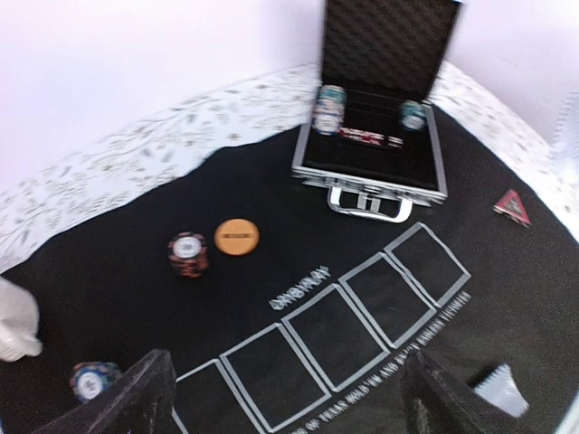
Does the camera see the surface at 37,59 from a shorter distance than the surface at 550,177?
yes
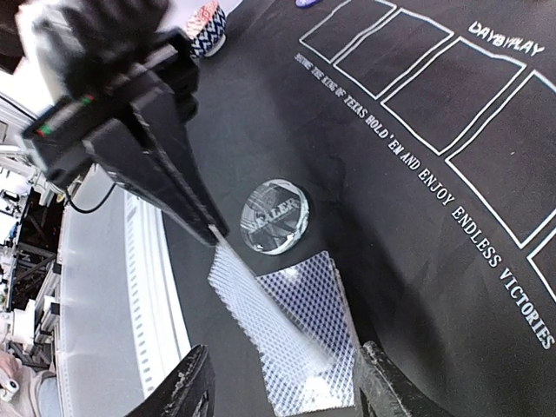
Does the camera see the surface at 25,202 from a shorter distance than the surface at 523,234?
no
